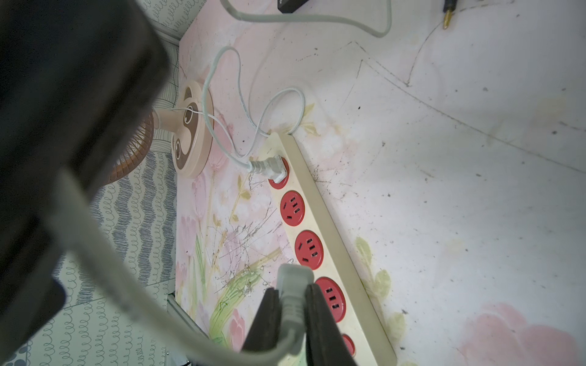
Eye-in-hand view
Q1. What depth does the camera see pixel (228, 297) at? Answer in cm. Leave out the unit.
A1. 37.4

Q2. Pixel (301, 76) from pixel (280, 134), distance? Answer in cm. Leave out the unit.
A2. 7.8

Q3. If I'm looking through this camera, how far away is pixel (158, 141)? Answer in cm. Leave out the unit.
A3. 60.9

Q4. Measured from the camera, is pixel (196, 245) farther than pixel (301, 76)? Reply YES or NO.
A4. YES.

